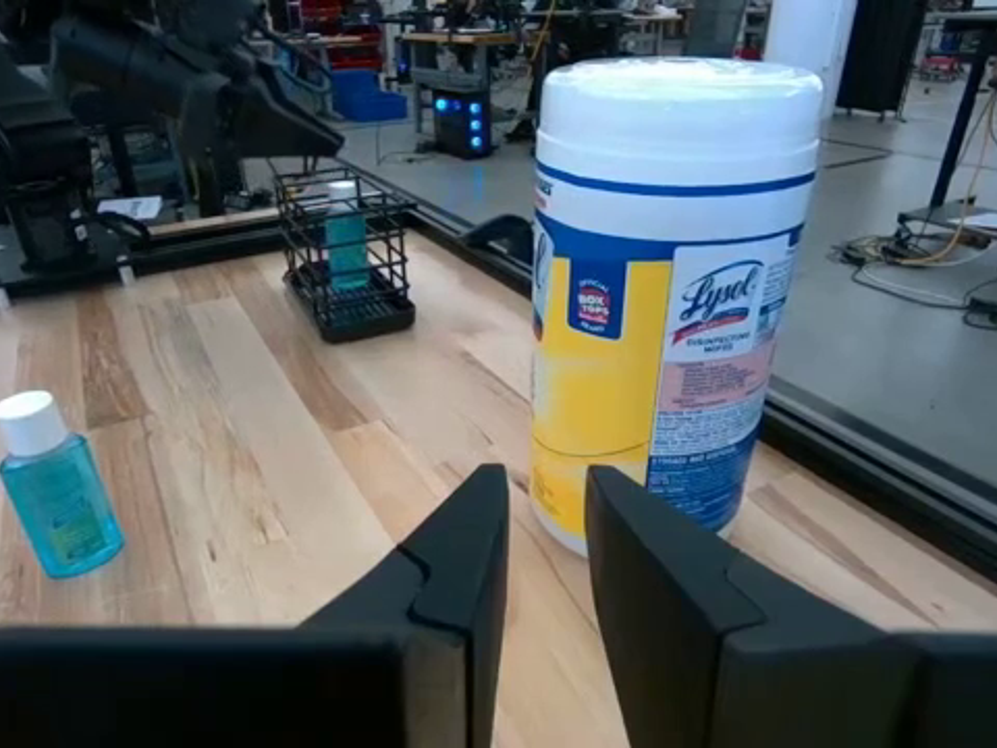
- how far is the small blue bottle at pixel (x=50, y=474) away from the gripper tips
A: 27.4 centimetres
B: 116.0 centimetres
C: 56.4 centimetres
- A
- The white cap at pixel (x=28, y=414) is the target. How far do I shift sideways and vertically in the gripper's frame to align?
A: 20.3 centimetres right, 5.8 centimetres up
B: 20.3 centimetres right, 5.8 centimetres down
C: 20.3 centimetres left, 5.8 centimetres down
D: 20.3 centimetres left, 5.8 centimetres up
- C
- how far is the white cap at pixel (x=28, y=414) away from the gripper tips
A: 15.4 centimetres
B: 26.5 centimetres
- B
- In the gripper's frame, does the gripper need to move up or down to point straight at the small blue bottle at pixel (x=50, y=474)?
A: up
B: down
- B
